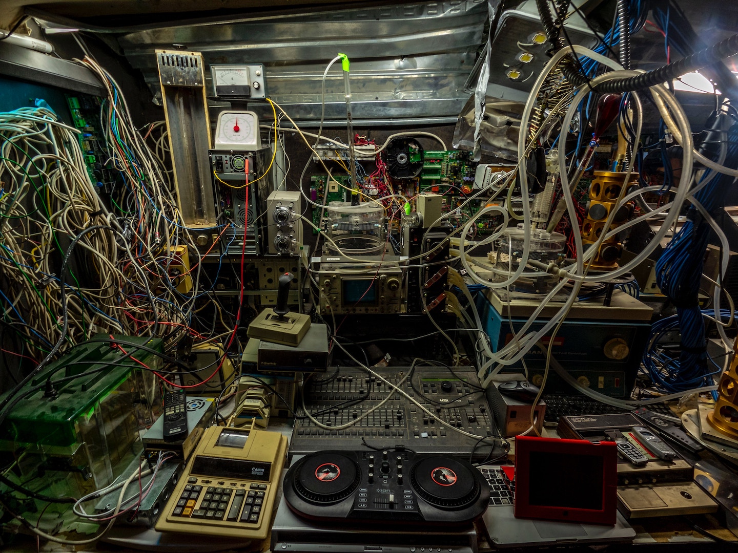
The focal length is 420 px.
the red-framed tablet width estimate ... 19.0 cm.
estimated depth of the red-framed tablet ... 78.2 cm.
